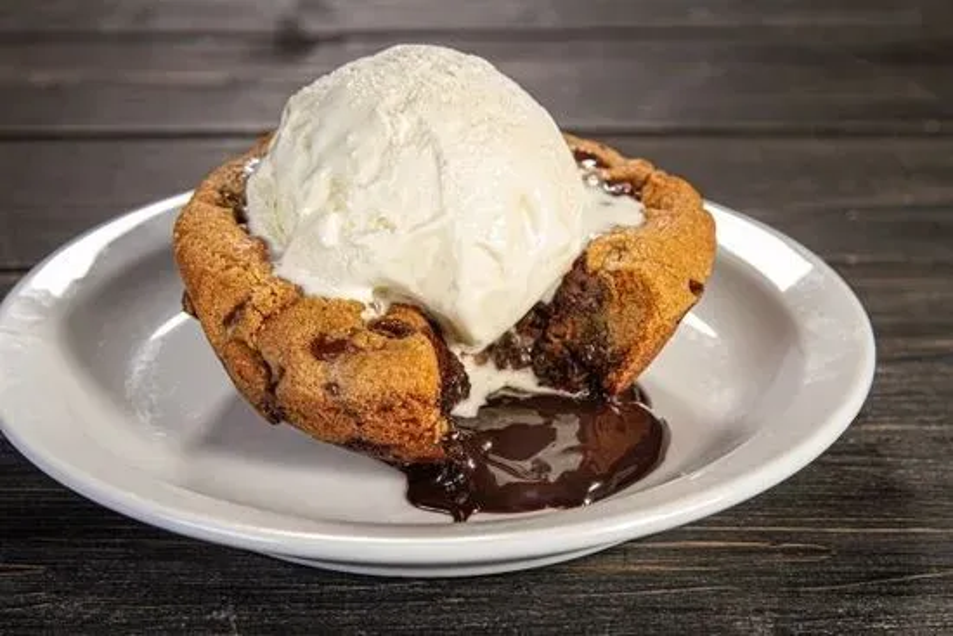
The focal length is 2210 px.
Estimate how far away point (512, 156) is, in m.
0.41
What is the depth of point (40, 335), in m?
0.43
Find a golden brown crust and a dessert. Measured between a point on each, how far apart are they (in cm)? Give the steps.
Golden brown crust: pixel (402, 349), depth ≈ 39.3 cm
Dessert: pixel (439, 269), depth ≈ 40.8 cm
Difference in the image plane ≈ 1.6 cm
Depth difference = 40.8 - 39.3 = 1.5 cm
Distance = sqrt(difference in the image plane^2 + depth difference^2) = sqrt(1.6^2 + 1.5^2) = 2.2 cm
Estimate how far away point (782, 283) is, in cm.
45.8
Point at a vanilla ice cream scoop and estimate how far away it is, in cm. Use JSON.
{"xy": [421, 191], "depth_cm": 40.8}
